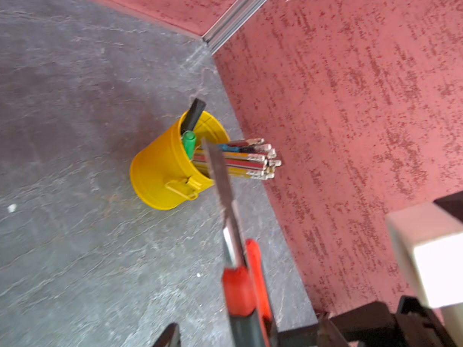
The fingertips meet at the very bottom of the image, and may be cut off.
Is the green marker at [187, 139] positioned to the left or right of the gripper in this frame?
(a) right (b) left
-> b
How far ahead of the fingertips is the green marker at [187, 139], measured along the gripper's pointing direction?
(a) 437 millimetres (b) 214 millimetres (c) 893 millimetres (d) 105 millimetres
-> b
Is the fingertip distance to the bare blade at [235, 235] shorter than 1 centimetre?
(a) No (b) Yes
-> a
